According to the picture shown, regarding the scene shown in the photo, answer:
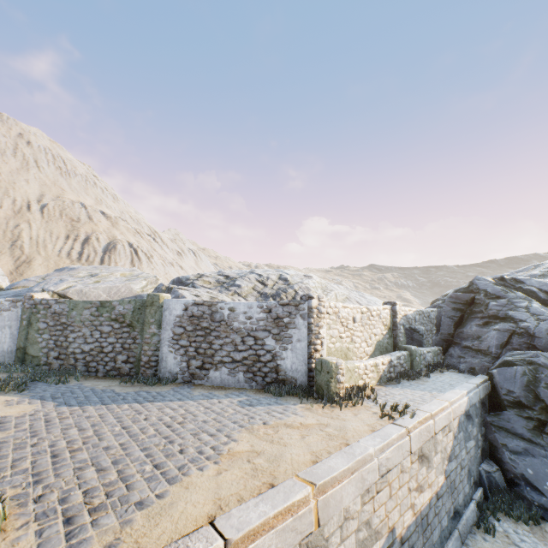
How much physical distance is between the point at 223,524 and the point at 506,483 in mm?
11387

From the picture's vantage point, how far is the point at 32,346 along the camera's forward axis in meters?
11.6

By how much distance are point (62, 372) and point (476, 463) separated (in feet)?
49.8

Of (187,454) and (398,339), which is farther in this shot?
(398,339)

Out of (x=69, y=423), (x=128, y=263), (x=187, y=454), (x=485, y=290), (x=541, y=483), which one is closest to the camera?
(x=187, y=454)

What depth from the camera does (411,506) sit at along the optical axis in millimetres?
5742

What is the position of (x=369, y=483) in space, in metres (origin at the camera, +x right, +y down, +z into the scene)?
(1.63, 3.58, 4.68)

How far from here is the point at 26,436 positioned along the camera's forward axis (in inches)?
217

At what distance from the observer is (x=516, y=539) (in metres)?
7.30

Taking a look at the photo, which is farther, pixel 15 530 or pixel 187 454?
pixel 187 454

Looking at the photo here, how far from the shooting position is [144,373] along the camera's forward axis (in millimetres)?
10086

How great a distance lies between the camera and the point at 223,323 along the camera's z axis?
9.84 m

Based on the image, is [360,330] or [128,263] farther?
[128,263]

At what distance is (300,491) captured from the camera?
3.77m

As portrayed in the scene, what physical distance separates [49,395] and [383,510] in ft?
30.5

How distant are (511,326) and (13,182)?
222 feet

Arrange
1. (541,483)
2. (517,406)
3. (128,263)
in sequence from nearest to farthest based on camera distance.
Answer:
(541,483) → (517,406) → (128,263)

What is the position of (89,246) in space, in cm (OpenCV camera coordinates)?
(-2719, -410, 4038)

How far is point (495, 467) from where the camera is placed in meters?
9.42

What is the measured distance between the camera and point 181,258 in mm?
71188

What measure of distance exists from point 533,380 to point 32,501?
544 inches

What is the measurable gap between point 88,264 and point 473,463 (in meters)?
43.6

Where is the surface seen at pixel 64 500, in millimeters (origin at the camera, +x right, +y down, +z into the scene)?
(-2813, 3043, 3682)
